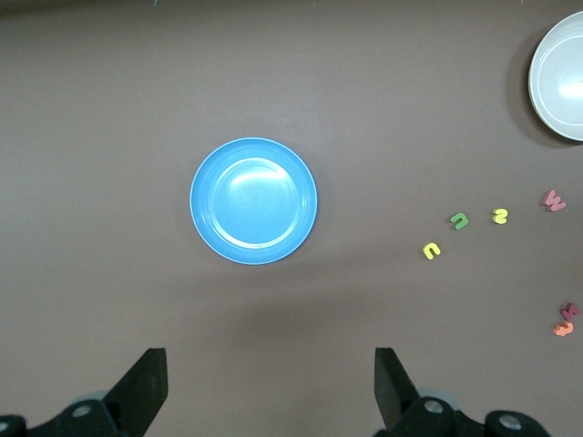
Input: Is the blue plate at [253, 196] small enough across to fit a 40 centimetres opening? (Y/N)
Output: Y
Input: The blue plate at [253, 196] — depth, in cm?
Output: 56.2
